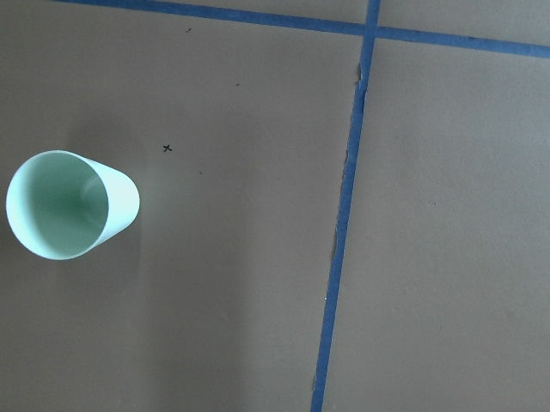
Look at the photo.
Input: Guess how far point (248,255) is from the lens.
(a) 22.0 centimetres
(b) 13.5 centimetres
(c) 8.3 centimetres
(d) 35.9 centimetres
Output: d
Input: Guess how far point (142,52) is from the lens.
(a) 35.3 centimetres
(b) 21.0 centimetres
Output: a
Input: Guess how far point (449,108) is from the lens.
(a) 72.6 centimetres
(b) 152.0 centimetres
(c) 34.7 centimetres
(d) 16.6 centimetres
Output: c
